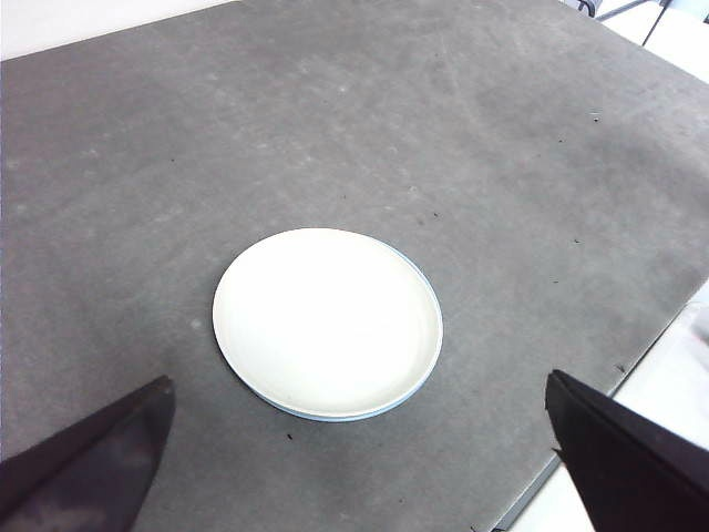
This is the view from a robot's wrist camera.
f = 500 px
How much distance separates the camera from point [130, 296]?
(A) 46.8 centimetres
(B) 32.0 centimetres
(A)
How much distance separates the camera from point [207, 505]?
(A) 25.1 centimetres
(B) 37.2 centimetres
(B)
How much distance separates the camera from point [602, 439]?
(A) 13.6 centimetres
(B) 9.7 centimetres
(B)
